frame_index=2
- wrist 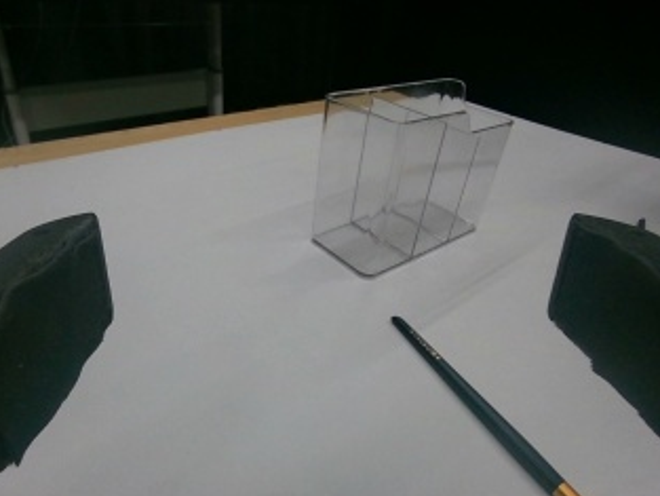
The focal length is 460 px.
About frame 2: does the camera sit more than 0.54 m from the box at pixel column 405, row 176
no
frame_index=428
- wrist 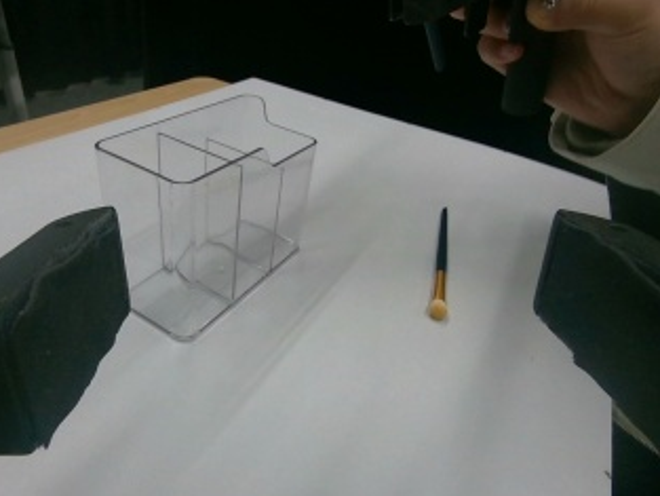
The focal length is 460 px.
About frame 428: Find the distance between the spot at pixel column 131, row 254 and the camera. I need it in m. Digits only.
0.241
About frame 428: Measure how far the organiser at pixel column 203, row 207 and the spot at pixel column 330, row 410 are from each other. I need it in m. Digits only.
0.121
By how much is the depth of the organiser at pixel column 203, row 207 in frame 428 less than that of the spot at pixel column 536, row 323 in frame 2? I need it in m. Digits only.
0.064
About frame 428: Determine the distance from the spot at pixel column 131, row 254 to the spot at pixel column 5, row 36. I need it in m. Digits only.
1.762
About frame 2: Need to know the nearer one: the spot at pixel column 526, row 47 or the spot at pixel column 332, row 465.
spot at pixel column 332, row 465
